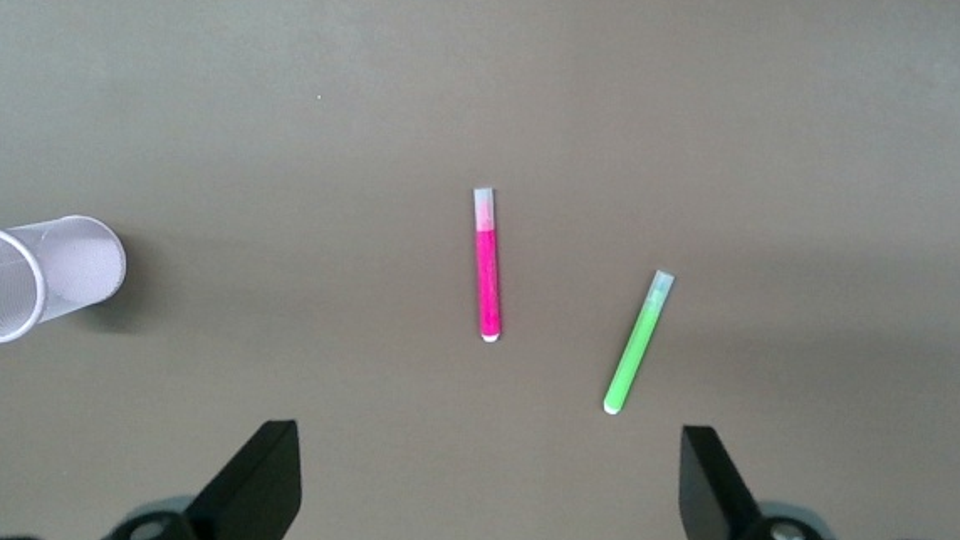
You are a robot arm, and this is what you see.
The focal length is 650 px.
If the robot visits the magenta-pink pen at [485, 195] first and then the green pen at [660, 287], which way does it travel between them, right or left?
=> Right.
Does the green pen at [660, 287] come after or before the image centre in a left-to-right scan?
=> After.
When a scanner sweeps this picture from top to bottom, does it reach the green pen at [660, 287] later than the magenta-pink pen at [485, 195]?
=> Yes.
